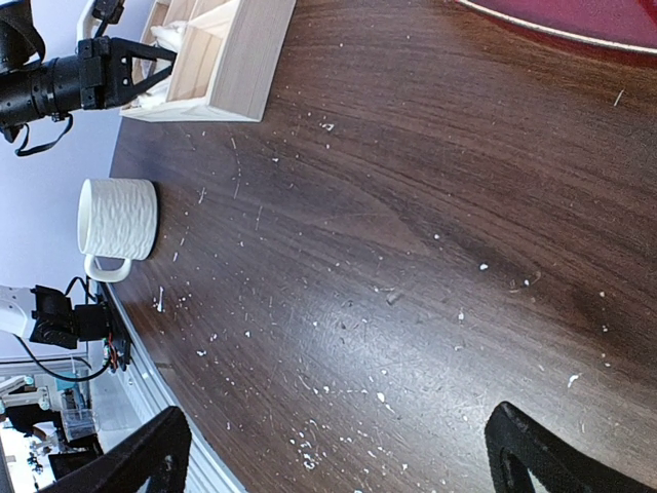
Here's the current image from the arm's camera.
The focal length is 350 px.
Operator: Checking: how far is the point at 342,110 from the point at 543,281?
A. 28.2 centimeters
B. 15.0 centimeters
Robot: B
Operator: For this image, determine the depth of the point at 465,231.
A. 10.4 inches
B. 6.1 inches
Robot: B
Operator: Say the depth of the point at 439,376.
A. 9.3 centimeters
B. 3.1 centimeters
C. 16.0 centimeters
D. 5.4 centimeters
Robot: C
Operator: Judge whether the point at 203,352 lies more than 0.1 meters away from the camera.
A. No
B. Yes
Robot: B
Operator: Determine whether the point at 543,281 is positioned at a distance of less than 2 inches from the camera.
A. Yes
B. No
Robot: B
